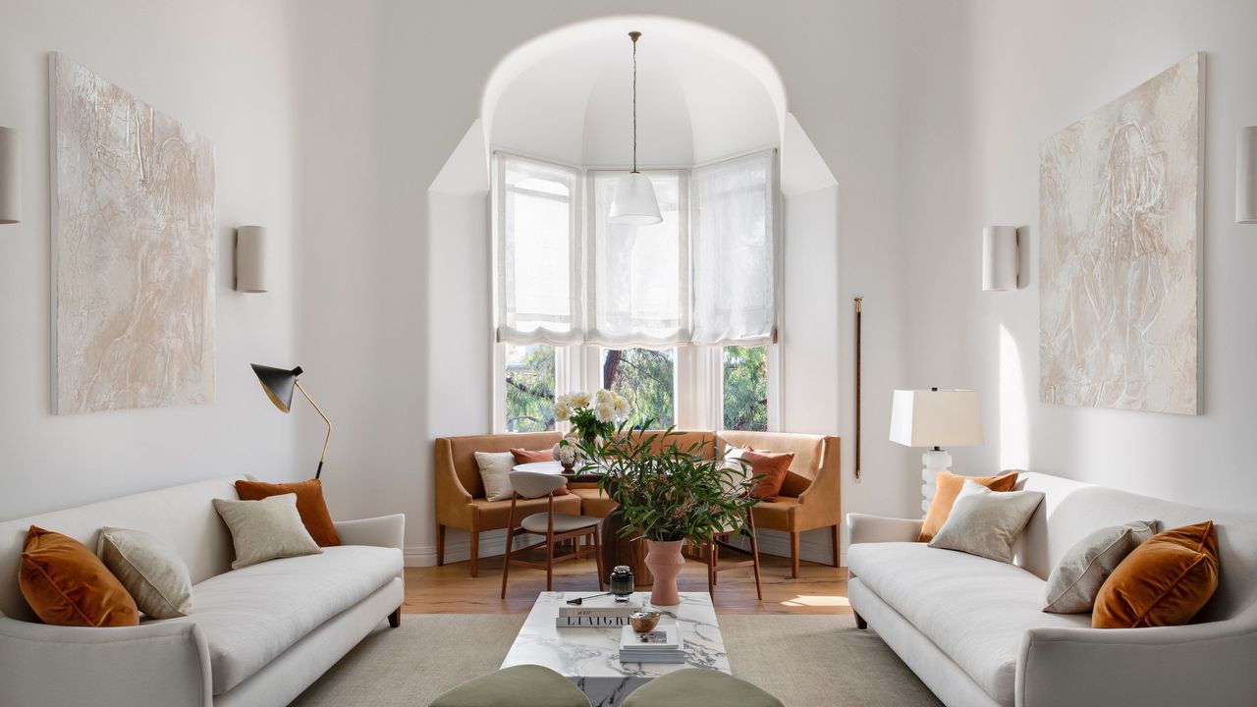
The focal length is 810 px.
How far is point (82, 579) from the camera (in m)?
2.40
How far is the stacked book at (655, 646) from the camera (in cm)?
260.2
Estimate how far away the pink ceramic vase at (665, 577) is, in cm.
312.7
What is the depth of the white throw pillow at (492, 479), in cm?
544.5
